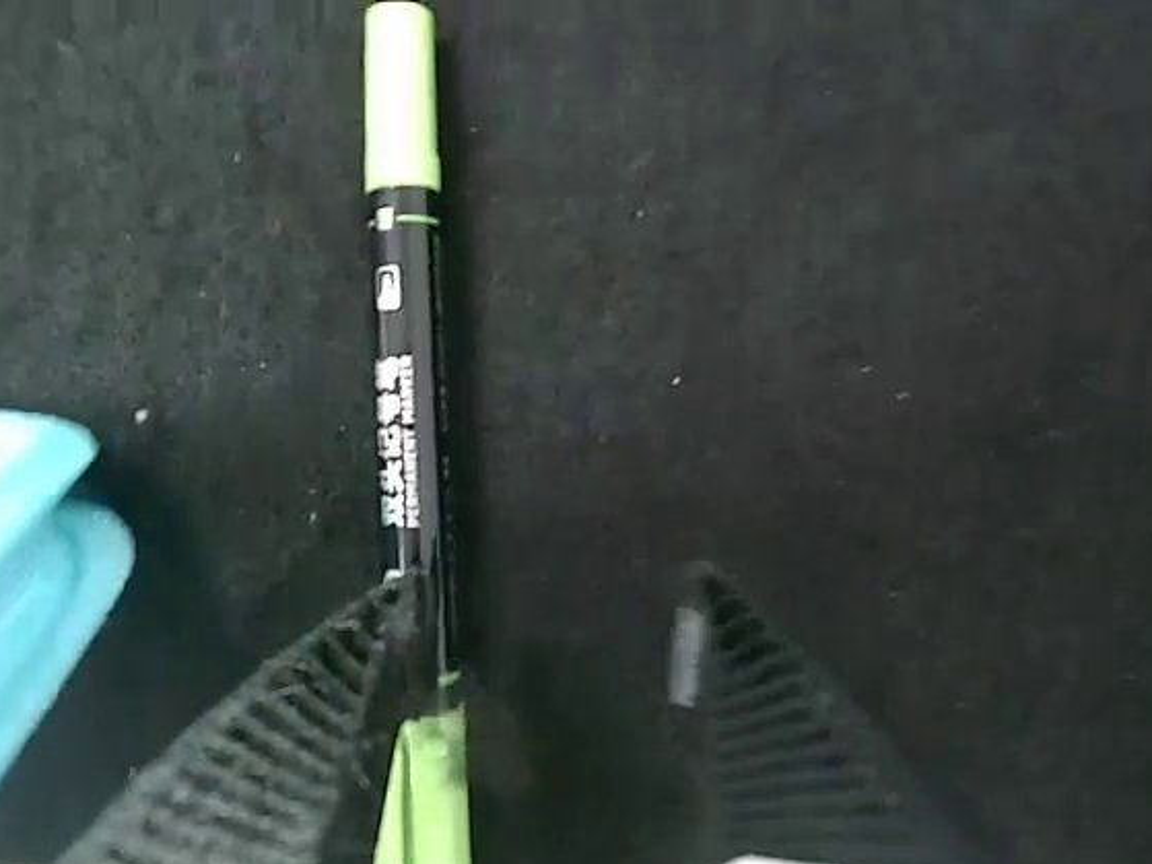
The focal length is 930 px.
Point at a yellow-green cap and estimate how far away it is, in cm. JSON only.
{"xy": [402, 159], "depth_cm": 13.7}
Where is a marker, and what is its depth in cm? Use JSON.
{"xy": [421, 860], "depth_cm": 13.4}
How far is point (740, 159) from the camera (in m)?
0.136
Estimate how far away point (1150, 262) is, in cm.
13.1
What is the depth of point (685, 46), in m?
0.135
